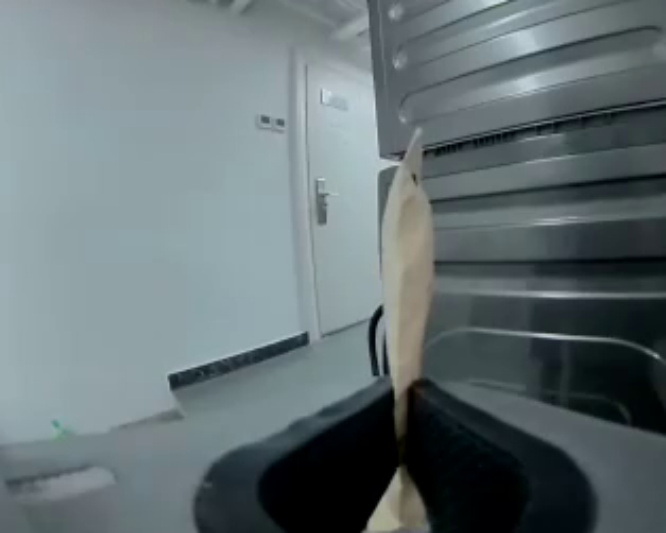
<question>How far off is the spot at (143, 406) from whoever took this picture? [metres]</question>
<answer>1.623 m.</answer>
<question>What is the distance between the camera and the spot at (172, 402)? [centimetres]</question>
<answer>171.0 cm.</answer>
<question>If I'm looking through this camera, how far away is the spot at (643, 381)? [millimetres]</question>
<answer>270 mm.</answer>
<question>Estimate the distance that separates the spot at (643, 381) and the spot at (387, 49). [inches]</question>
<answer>24.7 in.</answer>
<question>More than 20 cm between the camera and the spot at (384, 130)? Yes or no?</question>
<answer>Yes.</answer>
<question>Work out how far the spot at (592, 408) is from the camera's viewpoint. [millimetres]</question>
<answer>319 mm.</answer>
